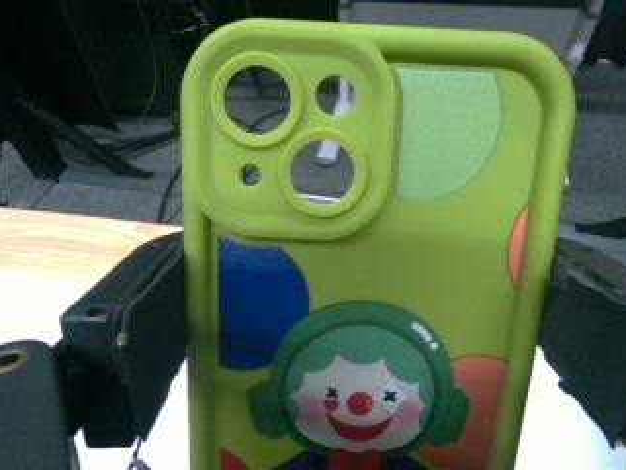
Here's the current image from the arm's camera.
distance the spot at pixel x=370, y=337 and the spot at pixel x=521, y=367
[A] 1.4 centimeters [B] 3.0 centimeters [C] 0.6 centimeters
B

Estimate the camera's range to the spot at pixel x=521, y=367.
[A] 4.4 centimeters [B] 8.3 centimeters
B

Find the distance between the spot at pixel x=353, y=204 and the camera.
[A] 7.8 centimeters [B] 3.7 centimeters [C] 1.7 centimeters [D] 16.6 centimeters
A

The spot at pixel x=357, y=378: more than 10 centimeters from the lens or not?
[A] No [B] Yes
A

